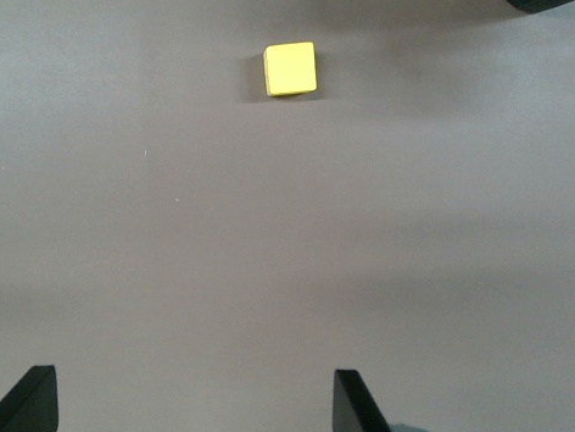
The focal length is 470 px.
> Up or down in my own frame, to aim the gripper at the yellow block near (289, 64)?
The gripper should go up.
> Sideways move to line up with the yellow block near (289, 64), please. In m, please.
0.075 metres to the right or so.
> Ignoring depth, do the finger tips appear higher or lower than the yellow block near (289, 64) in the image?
The finger tips are lower in the image.
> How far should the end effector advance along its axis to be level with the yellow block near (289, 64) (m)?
0.347 metres more.
